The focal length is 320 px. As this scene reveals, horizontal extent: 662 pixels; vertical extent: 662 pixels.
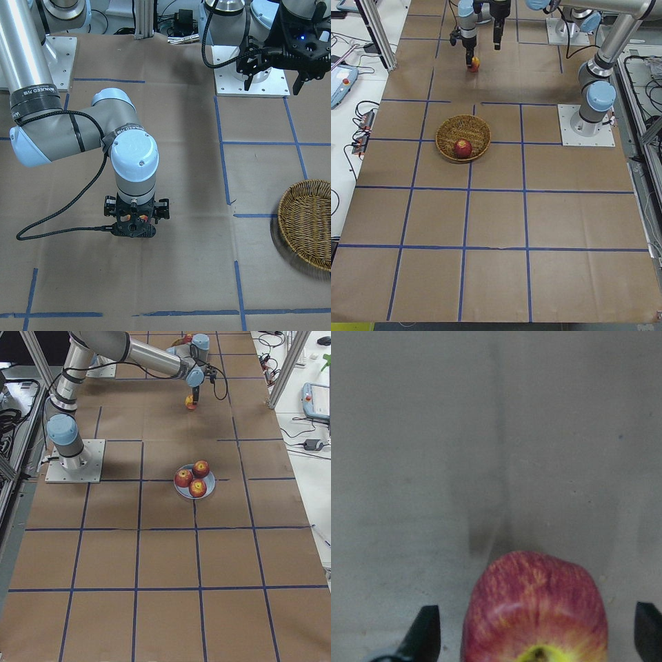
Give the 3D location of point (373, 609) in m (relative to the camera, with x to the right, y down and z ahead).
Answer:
(-0.067, 0.062, 0.179)

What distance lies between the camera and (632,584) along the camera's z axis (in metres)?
0.172

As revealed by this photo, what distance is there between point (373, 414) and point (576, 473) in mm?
108

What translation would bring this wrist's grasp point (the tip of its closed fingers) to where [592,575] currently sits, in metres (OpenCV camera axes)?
(0.033, -0.016, 0.012)

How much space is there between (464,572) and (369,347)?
12.3cm

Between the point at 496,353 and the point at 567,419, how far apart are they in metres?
0.048

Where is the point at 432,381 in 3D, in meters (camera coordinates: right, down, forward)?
(-0.032, -0.057, 0.160)

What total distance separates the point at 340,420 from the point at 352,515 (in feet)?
0.161

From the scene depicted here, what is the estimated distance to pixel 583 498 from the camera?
16.6 cm

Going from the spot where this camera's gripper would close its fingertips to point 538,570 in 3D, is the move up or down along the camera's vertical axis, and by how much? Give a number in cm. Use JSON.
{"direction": "up", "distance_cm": 2.9}

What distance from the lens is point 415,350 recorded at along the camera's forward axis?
0.518 feet

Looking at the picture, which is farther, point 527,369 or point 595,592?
point 527,369

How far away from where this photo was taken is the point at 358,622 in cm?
18.1

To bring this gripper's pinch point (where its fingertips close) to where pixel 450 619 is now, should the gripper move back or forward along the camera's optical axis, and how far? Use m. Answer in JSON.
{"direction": "forward", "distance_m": 0.019}

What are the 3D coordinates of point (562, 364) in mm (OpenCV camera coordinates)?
(33, -66, 156)

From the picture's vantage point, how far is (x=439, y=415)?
0.162 m

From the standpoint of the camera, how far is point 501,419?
0.161 metres

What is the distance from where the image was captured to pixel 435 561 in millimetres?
174

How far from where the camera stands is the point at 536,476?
165 mm

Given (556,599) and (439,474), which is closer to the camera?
(556,599)

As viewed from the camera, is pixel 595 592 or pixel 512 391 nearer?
pixel 595 592

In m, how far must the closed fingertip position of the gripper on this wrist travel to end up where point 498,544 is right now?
0.040

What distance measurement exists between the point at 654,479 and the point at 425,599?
0.455 ft

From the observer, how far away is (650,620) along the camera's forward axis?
126 mm
